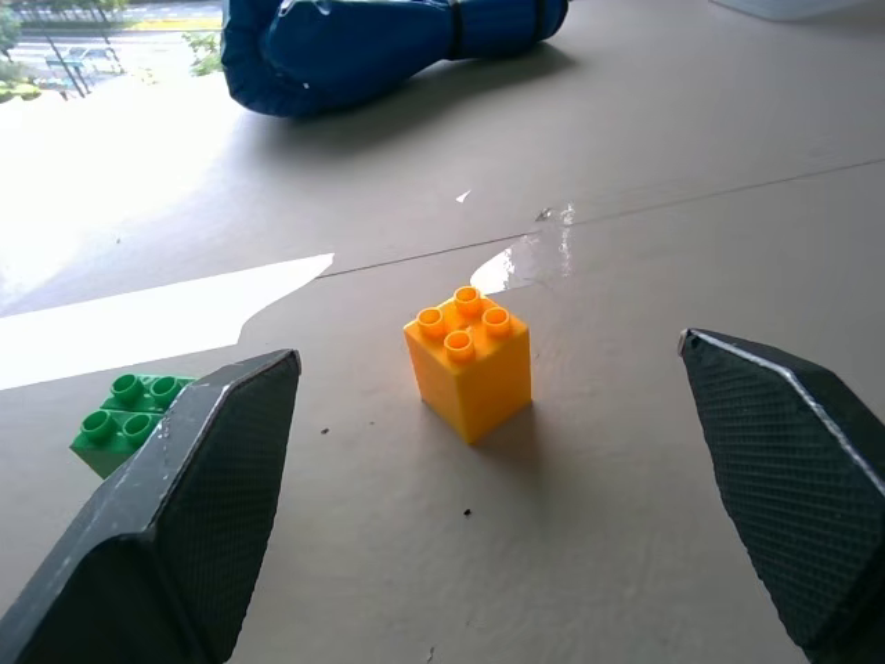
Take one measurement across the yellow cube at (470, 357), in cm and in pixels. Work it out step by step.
Real size: about 4.8 cm
Opposite edges: (435, 307), (512, 414)
Size in pixels = sqrt((512 - 435)^2 + (414 - 307)^2) = 132 px
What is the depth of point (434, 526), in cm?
17.2
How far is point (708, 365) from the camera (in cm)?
9.3
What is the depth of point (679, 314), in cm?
22.6
